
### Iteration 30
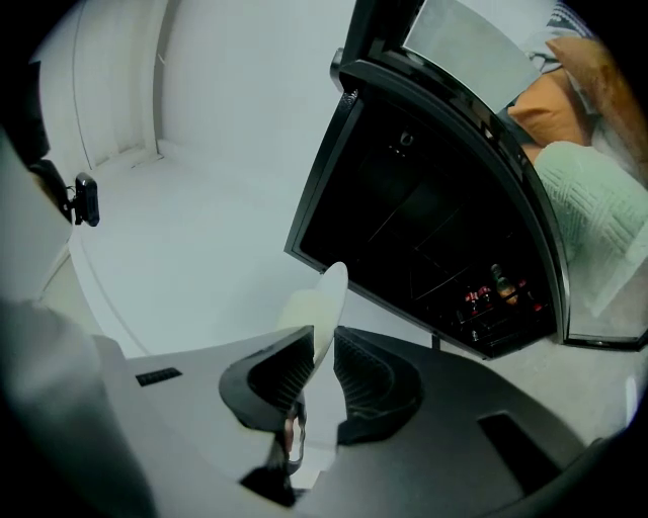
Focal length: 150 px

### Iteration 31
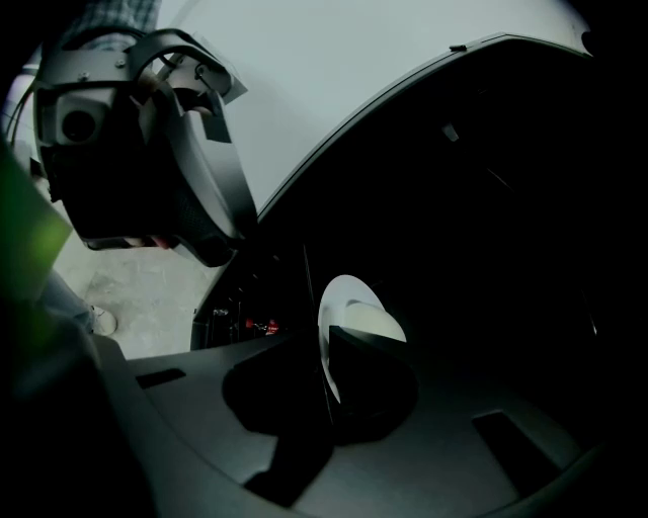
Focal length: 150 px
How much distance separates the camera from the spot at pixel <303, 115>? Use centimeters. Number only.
30.7
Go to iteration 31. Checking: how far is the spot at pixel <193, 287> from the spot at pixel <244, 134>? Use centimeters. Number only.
61.4
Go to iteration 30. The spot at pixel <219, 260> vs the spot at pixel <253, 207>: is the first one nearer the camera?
yes
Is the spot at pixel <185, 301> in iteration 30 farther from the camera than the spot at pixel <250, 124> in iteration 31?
yes
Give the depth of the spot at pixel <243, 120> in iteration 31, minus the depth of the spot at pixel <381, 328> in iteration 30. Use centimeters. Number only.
-35.6
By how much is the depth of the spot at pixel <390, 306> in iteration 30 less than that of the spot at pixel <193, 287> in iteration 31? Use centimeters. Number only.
18.7
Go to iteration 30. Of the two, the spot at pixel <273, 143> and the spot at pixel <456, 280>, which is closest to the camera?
spot at pixel <456, 280>
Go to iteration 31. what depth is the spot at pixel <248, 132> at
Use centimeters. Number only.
31.3
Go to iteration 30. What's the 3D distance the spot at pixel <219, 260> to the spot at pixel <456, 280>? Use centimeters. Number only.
94.3
